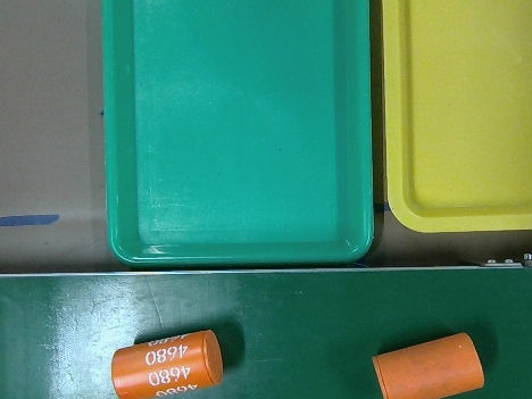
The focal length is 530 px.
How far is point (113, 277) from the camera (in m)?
0.460
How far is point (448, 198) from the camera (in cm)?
51.5
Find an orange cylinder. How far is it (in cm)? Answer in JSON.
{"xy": [176, 364], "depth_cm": 43.7}
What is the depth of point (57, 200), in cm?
52.9
